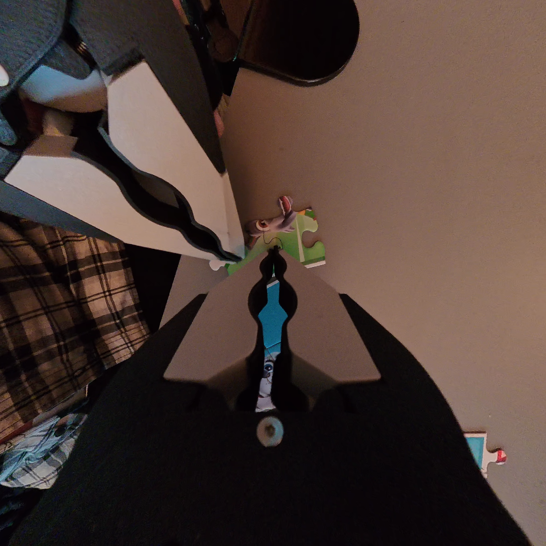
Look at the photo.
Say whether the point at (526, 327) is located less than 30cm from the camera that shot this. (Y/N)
Y
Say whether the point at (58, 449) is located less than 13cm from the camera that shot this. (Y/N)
N
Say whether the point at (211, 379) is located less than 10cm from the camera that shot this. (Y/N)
Y
